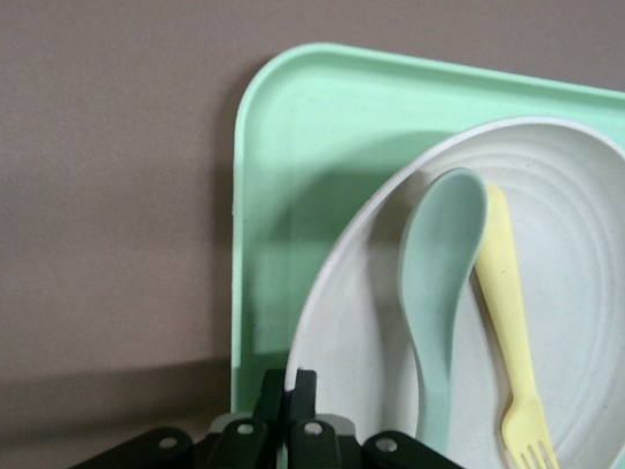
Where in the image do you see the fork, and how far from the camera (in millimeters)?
(515, 344), 194 millimeters

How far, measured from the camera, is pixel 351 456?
0.113 metres

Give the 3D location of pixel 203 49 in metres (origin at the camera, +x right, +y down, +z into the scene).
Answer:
(-0.038, -0.064, 0.156)

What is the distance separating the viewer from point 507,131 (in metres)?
0.160

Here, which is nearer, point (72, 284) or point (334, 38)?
point (72, 284)

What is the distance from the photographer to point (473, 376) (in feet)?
0.650

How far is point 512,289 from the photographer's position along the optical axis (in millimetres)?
188

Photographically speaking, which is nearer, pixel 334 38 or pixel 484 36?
pixel 334 38

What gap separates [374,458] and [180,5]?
0.152 m

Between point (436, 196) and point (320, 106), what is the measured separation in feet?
0.179

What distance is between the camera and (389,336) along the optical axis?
0.569ft

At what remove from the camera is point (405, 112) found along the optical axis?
0.180 metres

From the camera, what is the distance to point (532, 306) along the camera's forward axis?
204 millimetres

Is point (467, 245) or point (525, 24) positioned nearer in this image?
point (467, 245)

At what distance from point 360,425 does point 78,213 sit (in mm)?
129

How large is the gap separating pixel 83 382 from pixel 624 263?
23.4 centimetres

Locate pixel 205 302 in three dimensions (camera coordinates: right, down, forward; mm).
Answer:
(-40, 25, 165)

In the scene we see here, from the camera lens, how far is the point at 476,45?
194 mm
